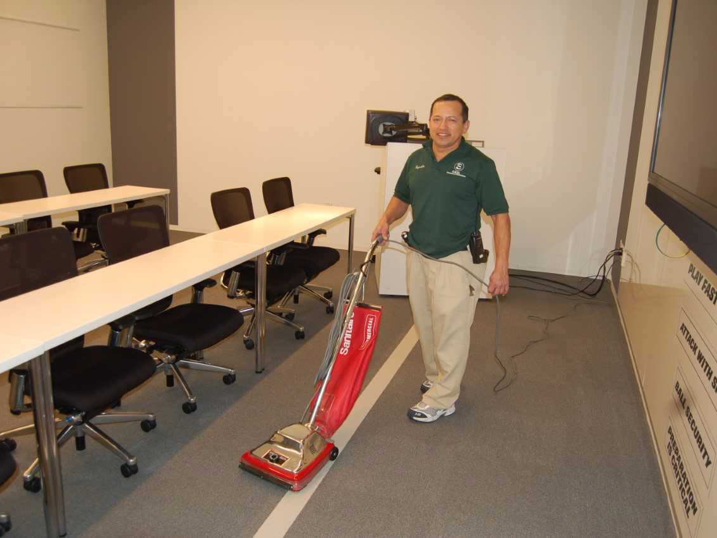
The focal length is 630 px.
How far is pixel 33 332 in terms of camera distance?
7.19 ft

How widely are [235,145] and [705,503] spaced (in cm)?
604

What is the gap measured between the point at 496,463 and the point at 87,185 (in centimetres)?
433

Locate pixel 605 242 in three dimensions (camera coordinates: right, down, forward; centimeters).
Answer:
(241, -26, 613)

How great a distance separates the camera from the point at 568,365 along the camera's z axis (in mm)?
3983

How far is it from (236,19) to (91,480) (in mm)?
5485

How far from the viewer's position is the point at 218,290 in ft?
16.9

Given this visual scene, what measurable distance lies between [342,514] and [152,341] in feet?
4.41

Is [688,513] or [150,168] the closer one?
[688,513]

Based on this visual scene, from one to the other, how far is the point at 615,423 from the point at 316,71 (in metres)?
4.81

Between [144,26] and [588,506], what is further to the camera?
[144,26]

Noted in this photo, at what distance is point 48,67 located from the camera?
682 centimetres

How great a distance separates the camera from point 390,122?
5.12 metres

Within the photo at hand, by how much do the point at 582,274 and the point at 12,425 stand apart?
5079 millimetres

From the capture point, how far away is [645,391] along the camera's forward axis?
3.41 m

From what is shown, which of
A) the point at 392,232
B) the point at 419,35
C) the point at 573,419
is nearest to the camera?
the point at 573,419

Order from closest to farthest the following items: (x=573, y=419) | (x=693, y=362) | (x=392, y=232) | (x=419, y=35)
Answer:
(x=693, y=362), (x=573, y=419), (x=392, y=232), (x=419, y=35)

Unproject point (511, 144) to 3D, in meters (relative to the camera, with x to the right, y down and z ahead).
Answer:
(1.50, -1.22, 6.18)

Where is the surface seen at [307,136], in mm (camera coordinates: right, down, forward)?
(-547, -1438, 6880)

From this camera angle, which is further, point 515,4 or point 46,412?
point 515,4

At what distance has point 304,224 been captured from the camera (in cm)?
434

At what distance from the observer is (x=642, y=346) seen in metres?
3.66

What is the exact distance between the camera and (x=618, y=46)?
570cm
